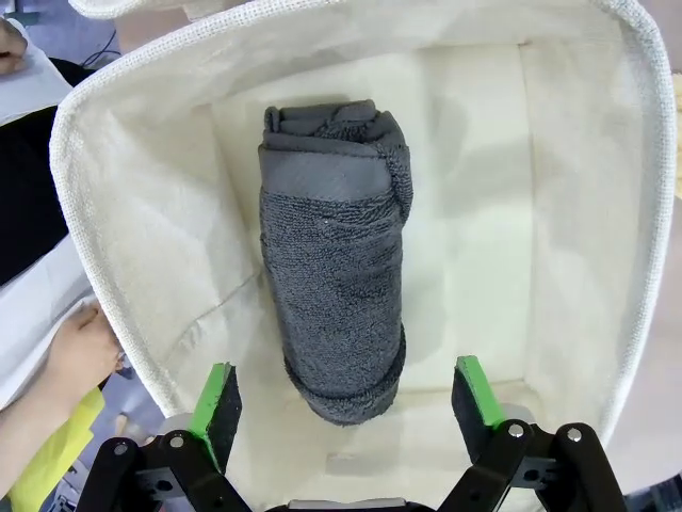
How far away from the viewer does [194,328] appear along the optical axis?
0.675ft

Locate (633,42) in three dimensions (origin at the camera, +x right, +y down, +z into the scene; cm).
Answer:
(9.1, -6.8, 7.9)

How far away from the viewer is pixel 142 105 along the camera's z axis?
144 mm

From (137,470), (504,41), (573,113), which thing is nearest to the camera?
(137,470)

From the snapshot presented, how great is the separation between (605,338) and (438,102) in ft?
0.52

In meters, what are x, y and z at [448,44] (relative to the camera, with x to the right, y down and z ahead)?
(0.061, -0.123, 0.188)

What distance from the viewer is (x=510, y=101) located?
0.671 feet

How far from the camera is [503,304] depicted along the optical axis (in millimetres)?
266

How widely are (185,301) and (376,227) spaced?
0.11 m

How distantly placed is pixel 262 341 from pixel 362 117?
6.82 inches

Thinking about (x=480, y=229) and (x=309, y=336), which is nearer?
(x=309, y=336)

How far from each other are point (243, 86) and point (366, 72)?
0.07m

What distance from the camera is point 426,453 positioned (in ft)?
0.85

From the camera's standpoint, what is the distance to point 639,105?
93 millimetres

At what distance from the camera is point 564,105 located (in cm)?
16.0

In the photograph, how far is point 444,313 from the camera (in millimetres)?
277

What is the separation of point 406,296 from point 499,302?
7.0cm

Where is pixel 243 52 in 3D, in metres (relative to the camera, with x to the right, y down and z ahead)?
(-0.036, -0.079, 0.128)

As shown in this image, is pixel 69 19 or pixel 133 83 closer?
pixel 133 83

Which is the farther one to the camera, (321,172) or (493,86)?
(493,86)

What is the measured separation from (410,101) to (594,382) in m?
0.19

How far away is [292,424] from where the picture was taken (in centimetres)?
29.8

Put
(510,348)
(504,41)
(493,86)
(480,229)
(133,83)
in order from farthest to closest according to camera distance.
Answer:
(510,348) > (480,229) > (493,86) > (504,41) > (133,83)
